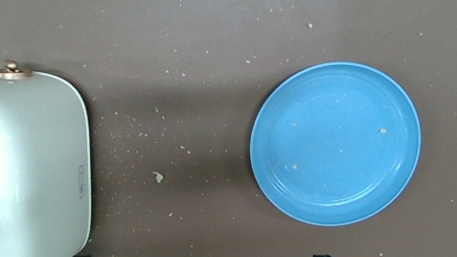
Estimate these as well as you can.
**Suppose the toaster gets nudged to the left in the picture; would it end up more centred?**
no

**Which side edge, right or left, would the toaster leave the frame through if it took the shortest horizontal path out?**
left

